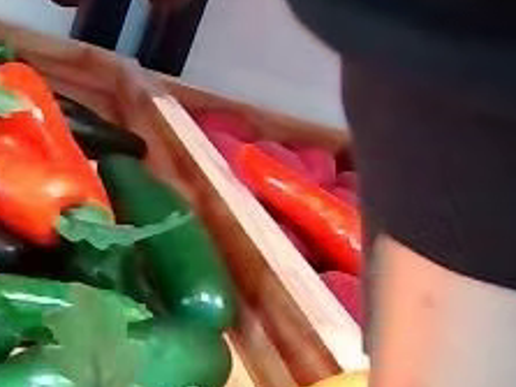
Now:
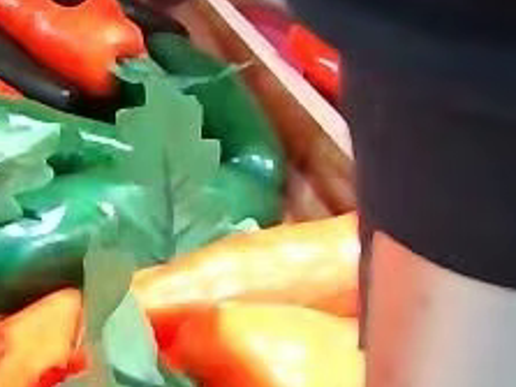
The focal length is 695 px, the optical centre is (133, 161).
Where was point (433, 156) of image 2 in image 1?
on the gripper
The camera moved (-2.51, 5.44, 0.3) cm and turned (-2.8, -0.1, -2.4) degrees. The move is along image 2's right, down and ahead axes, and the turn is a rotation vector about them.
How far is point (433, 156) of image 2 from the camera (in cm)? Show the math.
Match in image 1: it moves with the camera, so can't triangulate
Depth by eye ≈ 6.0 cm
